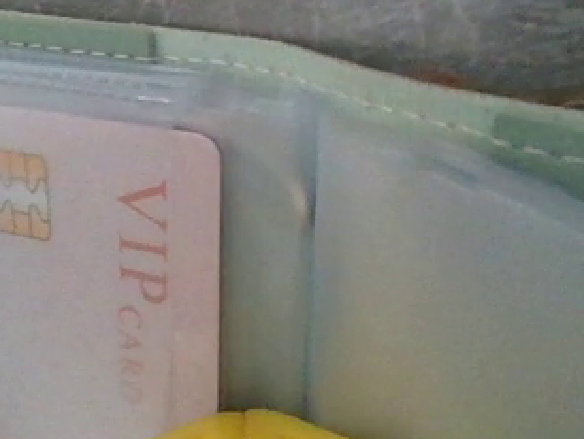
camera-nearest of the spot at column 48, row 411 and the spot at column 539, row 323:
the spot at column 539, row 323
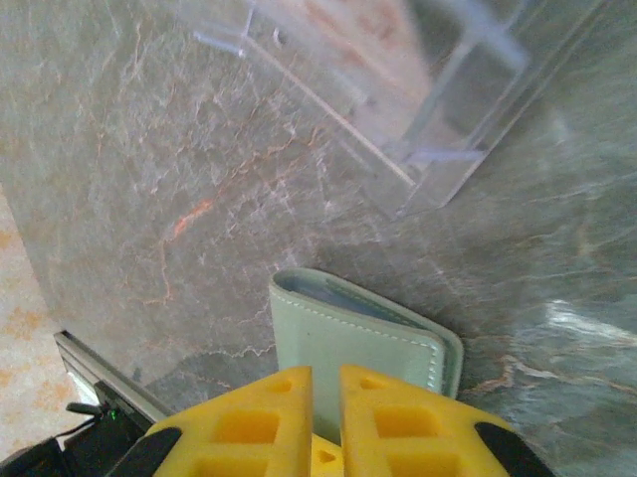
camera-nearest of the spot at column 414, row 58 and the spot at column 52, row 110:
the spot at column 414, row 58
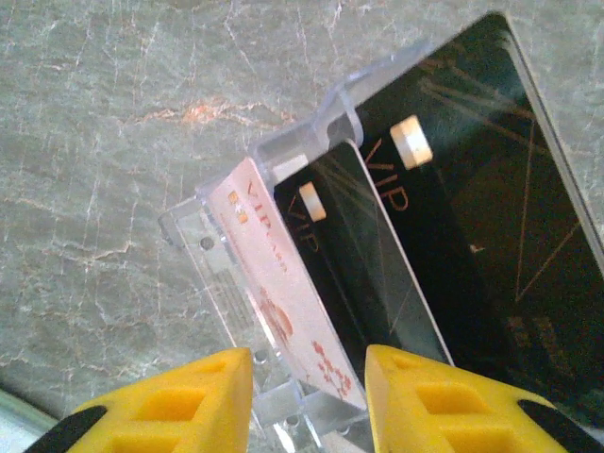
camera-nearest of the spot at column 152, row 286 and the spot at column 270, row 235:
the spot at column 270, row 235
